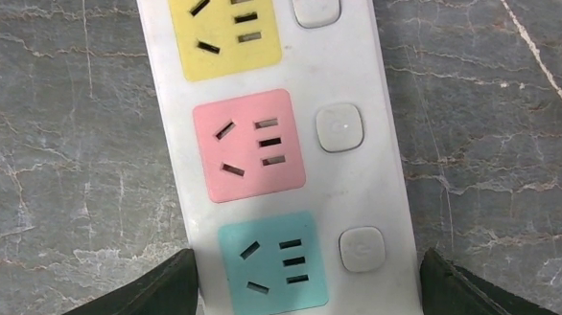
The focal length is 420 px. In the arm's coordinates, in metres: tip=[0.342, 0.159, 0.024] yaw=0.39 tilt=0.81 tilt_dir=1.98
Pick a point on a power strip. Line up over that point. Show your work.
Power strip: pixel (265, 55)
Going straight down, the gripper lands at: (310, 256)
Offset right in the image ~ -0.014 m
Offset up in the image ~ 0.068 m
Image right, in the arm's axes = (cos(yaw), sin(yaw)) = (cos(0.39), sin(0.39)) = (0.925, 0.380)
Image up, in the arm's axes = (-sin(yaw), cos(yaw)) = (-0.380, 0.925)
Move = offset right * image right + offset up * image up = -0.014 * (0.925, 0.380) + 0.068 * (-0.380, 0.925) = (-0.039, 0.058) m
New position = tip + move = (0.342, 0.159) + (-0.039, 0.058) = (0.303, 0.217) m
Length of the move = sqrt((-0.039)**2 + 0.058**2) = 0.070 m
Already lined up (within 0.02 m)? 0.070 >= 0.02, so no
